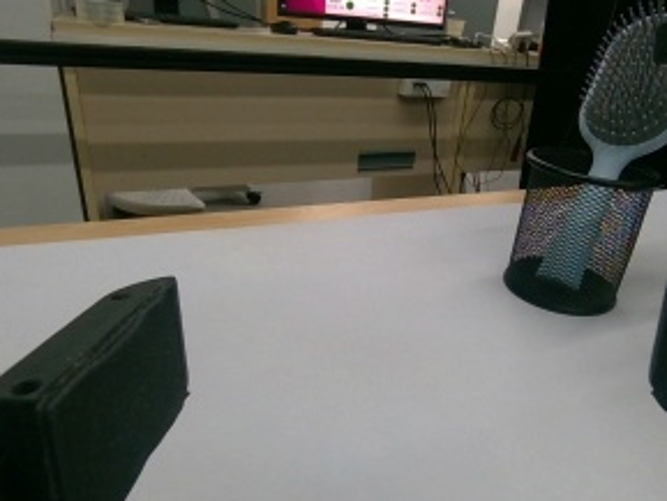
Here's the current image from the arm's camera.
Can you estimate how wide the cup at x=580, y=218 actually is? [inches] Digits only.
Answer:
3.0
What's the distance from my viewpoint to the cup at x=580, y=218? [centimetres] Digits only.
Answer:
32.4
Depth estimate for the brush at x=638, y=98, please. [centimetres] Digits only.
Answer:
34.7
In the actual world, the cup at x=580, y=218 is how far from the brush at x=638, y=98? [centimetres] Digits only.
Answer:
10.2
